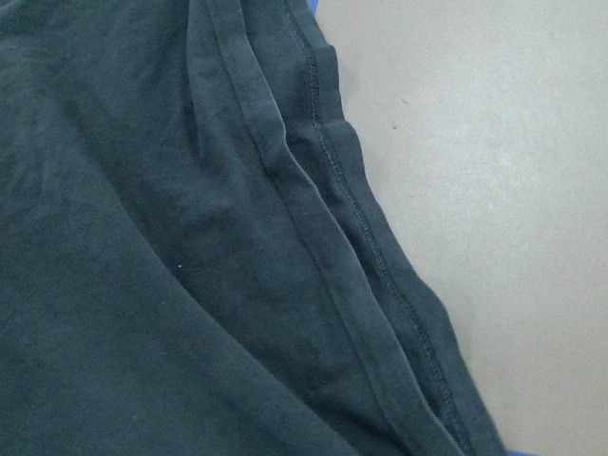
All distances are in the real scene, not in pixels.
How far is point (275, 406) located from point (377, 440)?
0.05 m

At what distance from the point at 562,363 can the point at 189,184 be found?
0.24 meters

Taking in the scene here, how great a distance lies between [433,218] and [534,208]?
62 mm

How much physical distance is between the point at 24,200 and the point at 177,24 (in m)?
0.16

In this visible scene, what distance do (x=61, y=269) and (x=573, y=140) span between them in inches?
12.94

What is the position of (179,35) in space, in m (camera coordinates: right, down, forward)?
(-0.092, -0.140, 0.321)

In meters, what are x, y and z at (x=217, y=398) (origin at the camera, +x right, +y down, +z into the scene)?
(-0.046, 0.089, 0.228)

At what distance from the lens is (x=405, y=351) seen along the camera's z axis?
0.791 ft

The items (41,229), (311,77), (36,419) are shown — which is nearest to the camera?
(36,419)

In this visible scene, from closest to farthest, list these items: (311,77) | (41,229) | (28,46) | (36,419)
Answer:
(36,419) < (41,229) < (311,77) < (28,46)

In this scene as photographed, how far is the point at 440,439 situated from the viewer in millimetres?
213

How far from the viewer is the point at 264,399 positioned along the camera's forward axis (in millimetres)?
225

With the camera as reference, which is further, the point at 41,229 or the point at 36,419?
the point at 41,229

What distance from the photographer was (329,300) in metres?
0.25

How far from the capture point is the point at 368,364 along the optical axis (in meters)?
0.23

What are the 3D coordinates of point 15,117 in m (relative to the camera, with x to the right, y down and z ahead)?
(-0.199, -0.075, 0.301)

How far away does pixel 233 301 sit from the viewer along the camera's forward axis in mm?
255

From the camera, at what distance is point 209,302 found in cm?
25.6

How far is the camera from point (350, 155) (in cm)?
28.1

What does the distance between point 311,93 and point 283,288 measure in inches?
5.32

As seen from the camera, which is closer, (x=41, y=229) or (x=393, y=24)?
(x=41, y=229)

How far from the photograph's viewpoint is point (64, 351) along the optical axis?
0.24 m

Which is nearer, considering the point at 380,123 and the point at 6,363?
the point at 6,363
